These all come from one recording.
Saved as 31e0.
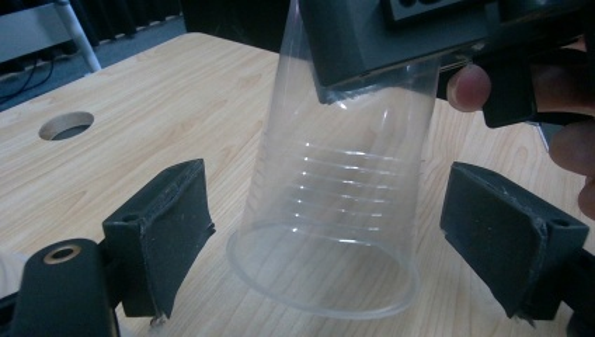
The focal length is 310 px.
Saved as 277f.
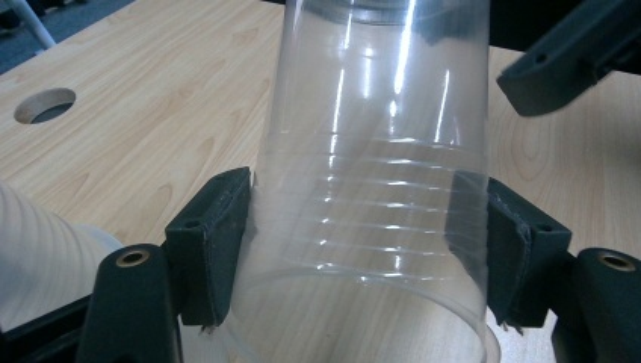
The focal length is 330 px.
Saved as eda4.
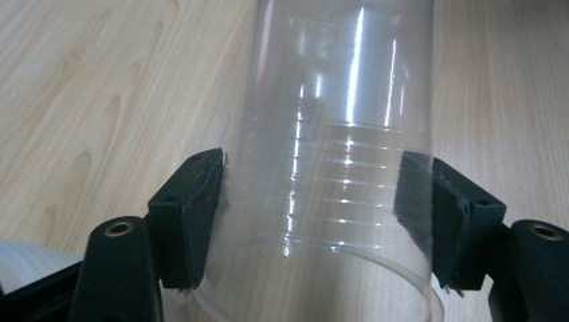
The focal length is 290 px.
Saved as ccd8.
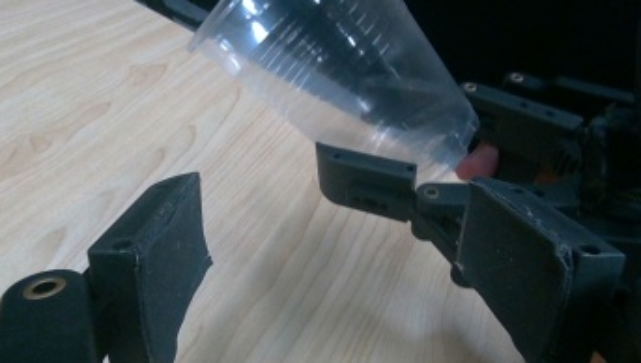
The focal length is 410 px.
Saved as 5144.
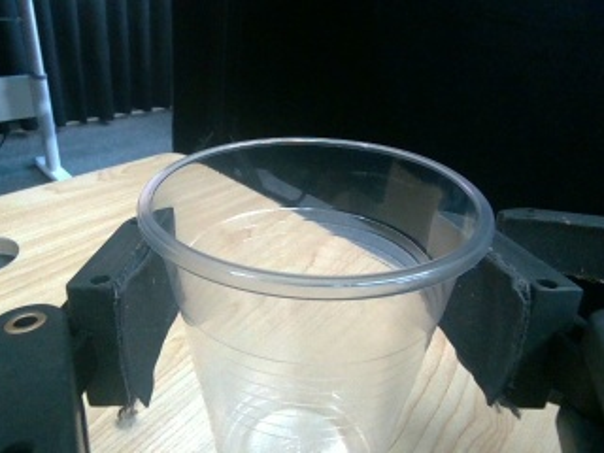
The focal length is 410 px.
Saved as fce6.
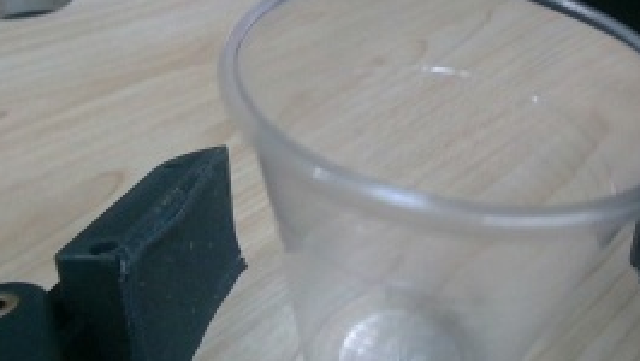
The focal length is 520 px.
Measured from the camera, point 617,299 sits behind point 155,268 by 3.2 inches.
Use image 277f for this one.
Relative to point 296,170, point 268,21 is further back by 11.6 inches.
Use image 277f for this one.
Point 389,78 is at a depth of 3.2 inches.
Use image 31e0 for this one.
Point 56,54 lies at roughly 68.5 inches from the camera.
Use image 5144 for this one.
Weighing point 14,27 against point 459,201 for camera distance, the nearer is point 459,201.
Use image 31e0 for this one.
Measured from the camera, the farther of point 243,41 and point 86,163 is point 243,41.
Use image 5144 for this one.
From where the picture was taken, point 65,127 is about 78.5 inches away.
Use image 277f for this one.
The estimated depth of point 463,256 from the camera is 2.7 inches.
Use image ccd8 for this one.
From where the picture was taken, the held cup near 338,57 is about 5.2 inches away.
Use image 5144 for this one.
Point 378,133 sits 46.7 inches from the camera.
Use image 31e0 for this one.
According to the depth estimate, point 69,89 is 14.2 inches from the camera.
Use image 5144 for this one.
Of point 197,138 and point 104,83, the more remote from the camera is point 104,83.
